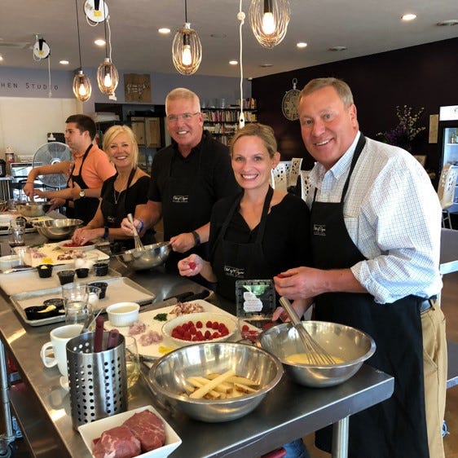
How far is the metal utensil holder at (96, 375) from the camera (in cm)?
111.2
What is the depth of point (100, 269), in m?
2.309
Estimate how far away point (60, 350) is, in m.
1.352
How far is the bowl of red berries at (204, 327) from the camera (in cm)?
158.2
